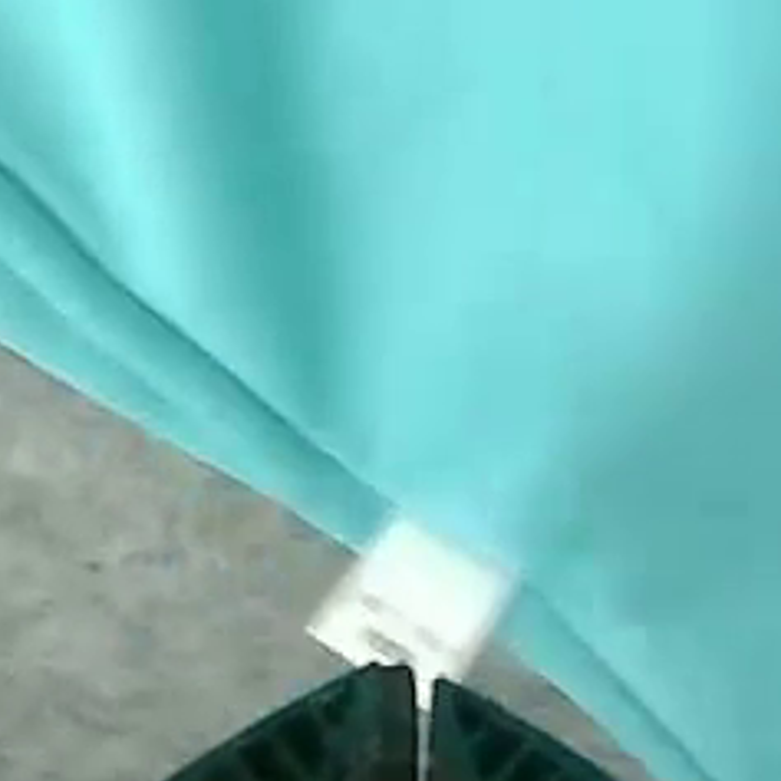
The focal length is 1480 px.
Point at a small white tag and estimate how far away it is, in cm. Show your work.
Position in the image: (416, 601)
Endpoints: (351, 573), (479, 648)
Size in pixels = sqrt((479 - 351)^2 + (648 - 573)^2) = 148 px
True size ≈ 1.6 cm
Distance = focal length * true size / size in pixels = 1480 * 1.6 / 148 = 16.0 cm
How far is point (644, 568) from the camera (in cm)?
16.2
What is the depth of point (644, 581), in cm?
16.3
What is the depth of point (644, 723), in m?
0.174
